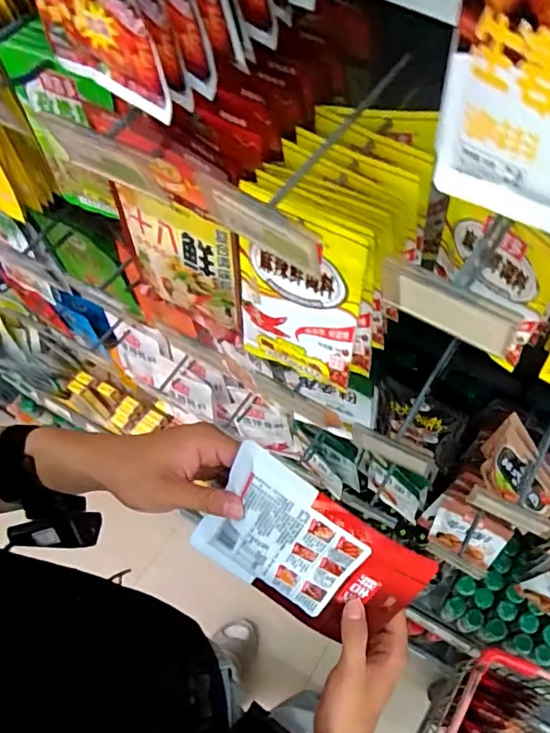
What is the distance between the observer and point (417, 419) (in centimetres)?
65.9

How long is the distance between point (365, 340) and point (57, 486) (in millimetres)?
298

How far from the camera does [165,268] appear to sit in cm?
61.0

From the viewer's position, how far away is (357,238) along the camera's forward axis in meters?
0.420

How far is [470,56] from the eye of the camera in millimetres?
282

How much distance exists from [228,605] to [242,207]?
1281 millimetres

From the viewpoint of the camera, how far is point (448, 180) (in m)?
0.323

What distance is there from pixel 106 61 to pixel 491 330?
307 mm

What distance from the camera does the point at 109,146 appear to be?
46.2 centimetres

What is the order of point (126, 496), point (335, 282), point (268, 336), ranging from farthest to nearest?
point (268, 336) → point (335, 282) → point (126, 496)

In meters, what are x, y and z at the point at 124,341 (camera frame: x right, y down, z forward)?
(-0.280, -0.022, 1.101)

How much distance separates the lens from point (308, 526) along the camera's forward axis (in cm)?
36.0

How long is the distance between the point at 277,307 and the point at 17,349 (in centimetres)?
110.3

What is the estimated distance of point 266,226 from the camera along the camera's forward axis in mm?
400

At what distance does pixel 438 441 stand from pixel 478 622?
48.5cm

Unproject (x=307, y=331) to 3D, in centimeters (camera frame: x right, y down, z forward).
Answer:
(3.7, -2.3, 48.8)

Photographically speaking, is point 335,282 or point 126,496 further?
point 335,282

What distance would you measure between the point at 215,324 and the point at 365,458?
1.544 feet

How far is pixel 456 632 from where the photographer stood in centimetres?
92.9

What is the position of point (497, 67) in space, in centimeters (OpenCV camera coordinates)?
(11.3, -13.9, 26.9)

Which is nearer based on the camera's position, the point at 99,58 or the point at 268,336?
the point at 99,58

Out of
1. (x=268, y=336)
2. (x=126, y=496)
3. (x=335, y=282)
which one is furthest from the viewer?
(x=268, y=336)

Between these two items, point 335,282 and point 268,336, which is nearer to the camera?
point 335,282
